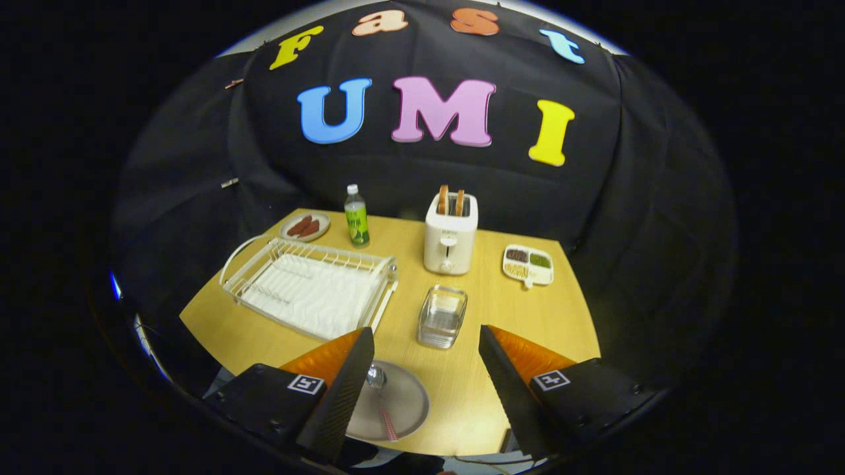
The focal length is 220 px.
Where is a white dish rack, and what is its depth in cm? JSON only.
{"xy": [312, 285], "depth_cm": 48.8}
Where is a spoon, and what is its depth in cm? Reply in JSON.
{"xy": [379, 380], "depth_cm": 29.9}
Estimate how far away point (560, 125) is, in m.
0.57
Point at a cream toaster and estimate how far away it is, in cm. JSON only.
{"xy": [450, 228], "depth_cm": 48.2}
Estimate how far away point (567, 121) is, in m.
0.55
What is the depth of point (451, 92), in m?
0.54
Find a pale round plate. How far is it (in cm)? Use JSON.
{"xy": [403, 393], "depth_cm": 28.7}
